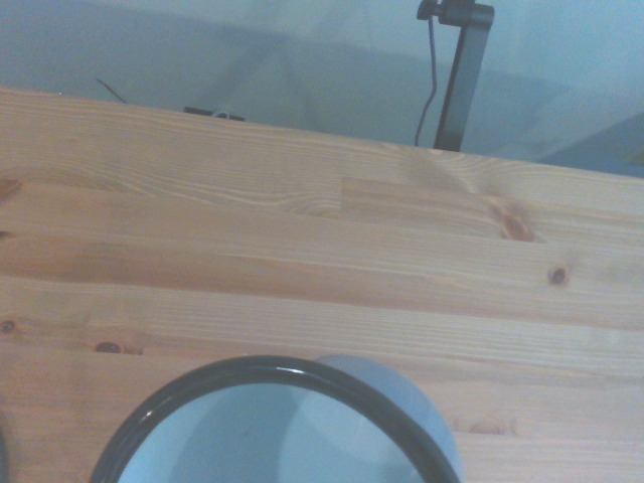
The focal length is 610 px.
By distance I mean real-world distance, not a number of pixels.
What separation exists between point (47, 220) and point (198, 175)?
0.437 ft

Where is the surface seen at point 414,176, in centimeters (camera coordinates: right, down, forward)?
(9.4, -7.2, 60.4)

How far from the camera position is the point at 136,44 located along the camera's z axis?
0.996 m

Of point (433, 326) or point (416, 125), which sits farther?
point (416, 125)

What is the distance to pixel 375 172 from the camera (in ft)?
1.958

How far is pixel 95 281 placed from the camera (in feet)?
1.695

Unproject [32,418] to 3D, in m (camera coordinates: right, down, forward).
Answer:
(-0.224, 0.133, 0.480)

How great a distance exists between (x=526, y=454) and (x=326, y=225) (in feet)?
0.900

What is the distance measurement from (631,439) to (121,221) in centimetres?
50.9

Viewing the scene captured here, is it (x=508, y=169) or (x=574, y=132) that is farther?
(x=574, y=132)

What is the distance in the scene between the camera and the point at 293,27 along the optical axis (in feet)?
3.016

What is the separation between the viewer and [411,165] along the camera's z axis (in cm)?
60.7

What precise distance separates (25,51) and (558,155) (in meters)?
1.016

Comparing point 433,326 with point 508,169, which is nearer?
point 433,326

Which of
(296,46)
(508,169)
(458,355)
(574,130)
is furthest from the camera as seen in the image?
(574,130)

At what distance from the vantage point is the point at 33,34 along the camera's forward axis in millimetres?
992

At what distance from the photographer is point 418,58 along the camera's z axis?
96.5 cm

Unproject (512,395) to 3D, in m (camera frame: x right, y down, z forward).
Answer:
(0.178, 0.135, 0.563)

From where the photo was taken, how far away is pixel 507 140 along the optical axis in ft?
3.947

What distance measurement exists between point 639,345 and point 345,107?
0.677 m

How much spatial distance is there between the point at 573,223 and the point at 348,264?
0.796ft

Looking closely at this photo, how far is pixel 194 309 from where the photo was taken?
0.527m

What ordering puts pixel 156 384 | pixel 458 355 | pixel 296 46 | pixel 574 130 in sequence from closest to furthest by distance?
1. pixel 156 384
2. pixel 458 355
3. pixel 296 46
4. pixel 574 130
